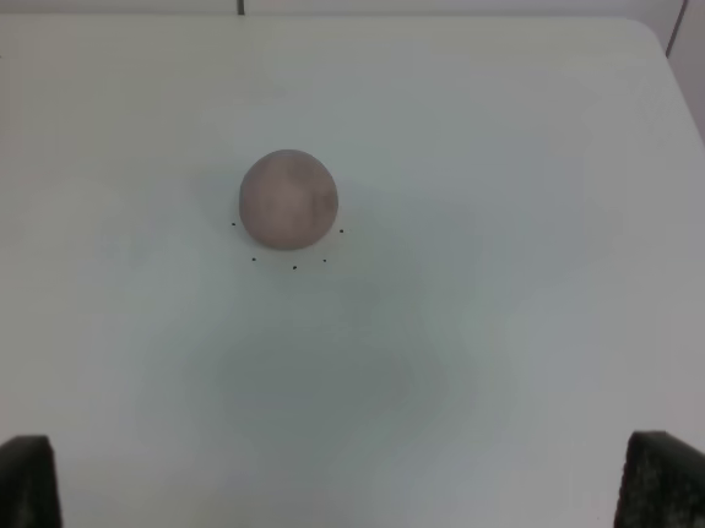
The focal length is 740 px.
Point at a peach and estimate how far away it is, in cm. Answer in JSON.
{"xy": [287, 197], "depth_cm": 47.7}
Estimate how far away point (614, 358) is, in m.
0.451
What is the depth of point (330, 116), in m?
0.612
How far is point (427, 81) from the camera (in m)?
0.647
